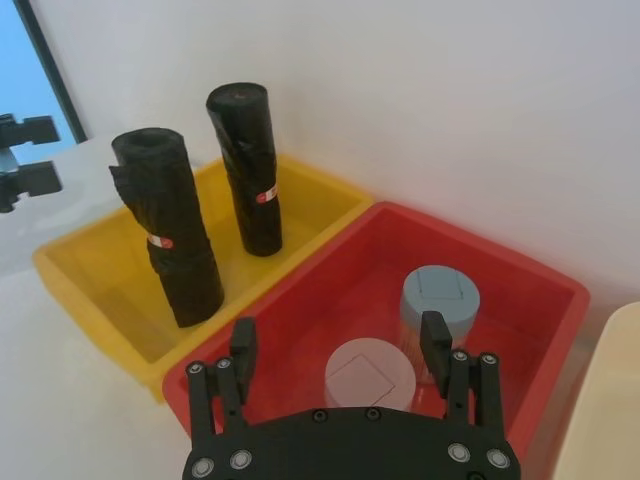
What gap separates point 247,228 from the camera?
0.378 m

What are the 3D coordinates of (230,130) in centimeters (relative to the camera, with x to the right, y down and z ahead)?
(-7.1, -8.5, 30.5)

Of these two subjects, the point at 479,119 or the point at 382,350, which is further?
the point at 479,119

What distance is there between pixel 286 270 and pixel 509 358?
185 millimetres

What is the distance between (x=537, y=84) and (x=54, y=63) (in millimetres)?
764

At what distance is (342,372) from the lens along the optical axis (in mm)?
212

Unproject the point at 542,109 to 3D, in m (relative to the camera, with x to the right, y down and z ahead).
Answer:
(0.149, -0.088, 0.263)

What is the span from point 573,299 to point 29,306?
446mm

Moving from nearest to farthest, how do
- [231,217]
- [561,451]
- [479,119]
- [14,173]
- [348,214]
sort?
[561,451] → [14,173] → [479,119] → [348,214] → [231,217]

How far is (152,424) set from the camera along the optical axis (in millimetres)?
277

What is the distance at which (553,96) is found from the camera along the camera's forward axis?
0.254m

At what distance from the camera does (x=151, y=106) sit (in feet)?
1.789

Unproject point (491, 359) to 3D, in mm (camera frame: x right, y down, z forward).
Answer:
(63, 45, 145)

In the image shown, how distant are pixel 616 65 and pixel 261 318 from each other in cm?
26.5

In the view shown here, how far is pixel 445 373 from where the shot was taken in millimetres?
144

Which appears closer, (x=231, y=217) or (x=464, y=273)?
(x=464, y=273)

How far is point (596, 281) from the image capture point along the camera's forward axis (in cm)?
28.9

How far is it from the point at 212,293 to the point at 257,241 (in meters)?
0.077

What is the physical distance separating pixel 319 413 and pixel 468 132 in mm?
257

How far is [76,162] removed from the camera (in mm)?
533

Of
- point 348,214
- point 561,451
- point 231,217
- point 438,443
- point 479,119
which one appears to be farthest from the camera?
point 231,217

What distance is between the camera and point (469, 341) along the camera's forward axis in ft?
1.031

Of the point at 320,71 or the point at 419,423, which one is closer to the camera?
the point at 419,423
